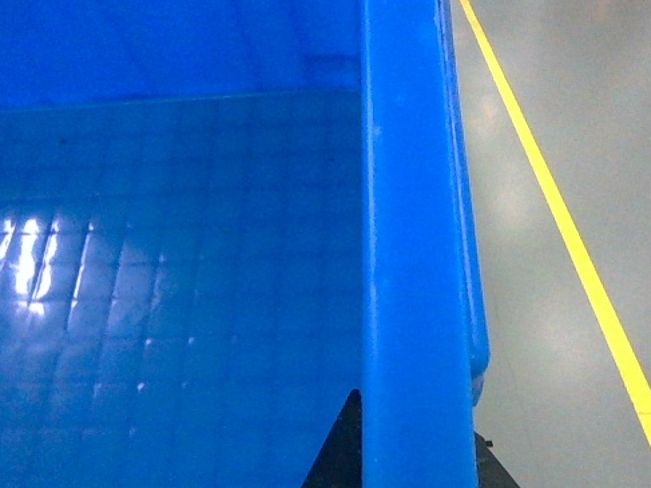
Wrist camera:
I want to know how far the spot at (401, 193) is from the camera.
approximately 8.8 centimetres

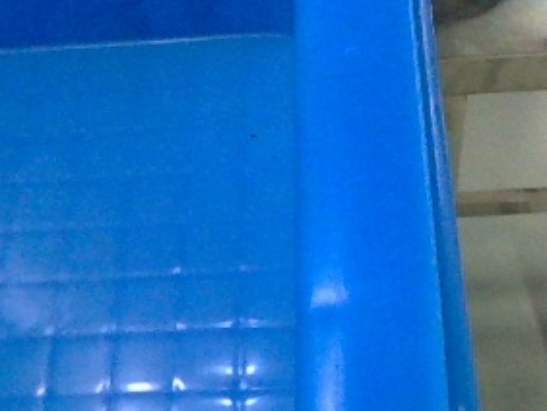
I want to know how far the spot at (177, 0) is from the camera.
approximately 30.1 centimetres

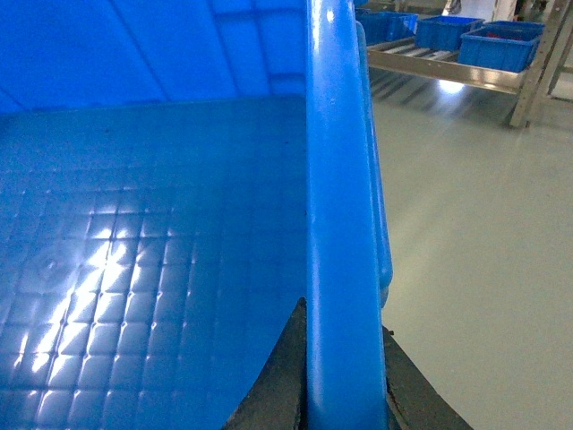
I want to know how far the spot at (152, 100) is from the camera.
approximately 31.5 centimetres

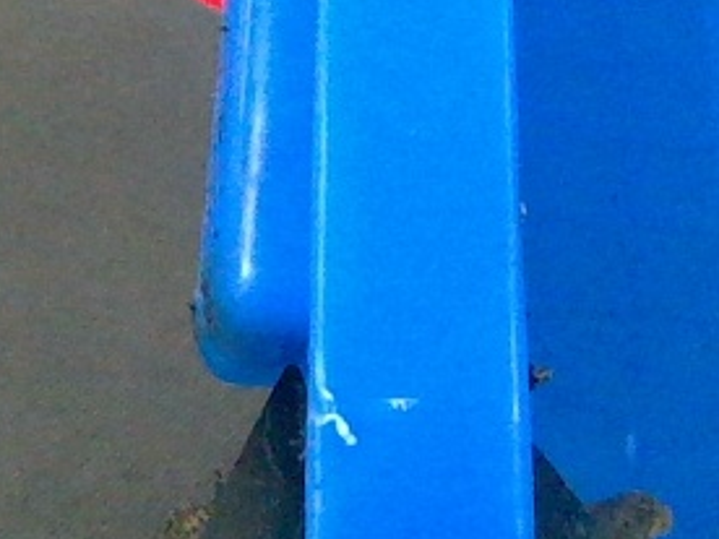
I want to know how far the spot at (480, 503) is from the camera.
approximately 7.2 centimetres

